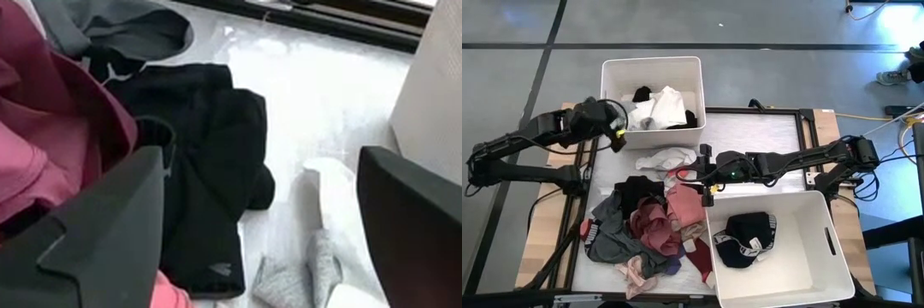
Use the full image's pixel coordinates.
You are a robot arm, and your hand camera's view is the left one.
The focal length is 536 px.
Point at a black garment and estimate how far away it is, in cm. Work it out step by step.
Pixel: (210, 153)
Edges: (178, 66), (243, 288)
Span in pixels = √((243 - 178)² + (288 - 66)²) = 231 px
Actual span ≈ 16.3 cm
Distance from the camera = focal length · actual span / span in pixels = 536 · 16.3 / 231 = 37.8 cm
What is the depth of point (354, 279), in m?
0.33
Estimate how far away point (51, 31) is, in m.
0.37
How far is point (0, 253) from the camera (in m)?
0.06
